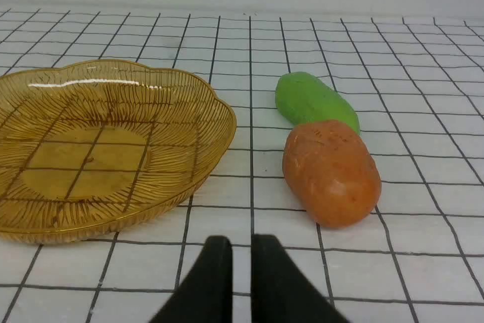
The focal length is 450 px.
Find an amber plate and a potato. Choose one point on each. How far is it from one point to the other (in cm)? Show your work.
Amber plate: pixel (77, 146), depth: about 41.2 cm
Potato: pixel (332, 178), depth: about 30.2 cm
Difference across the image: about 20.8 cm
Depth difference = 41.2 - 30.2 = 11.0 cm
Total distance = sqrt(difference across the image^2 + depth difference^2) = sqrt(20.8^2 + 11.0^2) = 23.5 cm
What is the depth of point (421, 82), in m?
0.546
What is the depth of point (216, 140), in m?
0.392
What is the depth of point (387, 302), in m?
0.281
